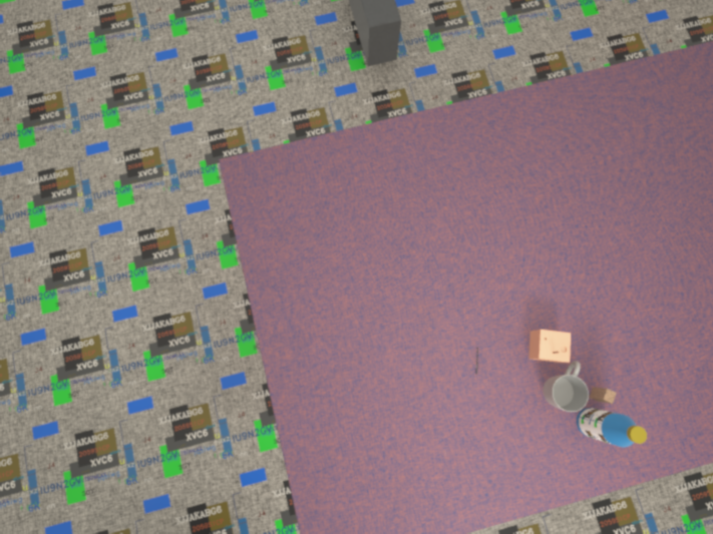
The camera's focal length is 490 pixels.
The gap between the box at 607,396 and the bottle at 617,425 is 0.02 metres.
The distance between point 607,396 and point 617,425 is 0.10 metres.
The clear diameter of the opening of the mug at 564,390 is 0.07 metres.
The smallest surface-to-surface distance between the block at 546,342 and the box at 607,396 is 0.09 metres.
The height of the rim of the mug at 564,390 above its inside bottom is 0.06 metres.
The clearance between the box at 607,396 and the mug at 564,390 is 0.03 metres.
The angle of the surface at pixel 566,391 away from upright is 90°.
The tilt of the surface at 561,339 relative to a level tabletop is 0°.
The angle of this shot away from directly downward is 11°.
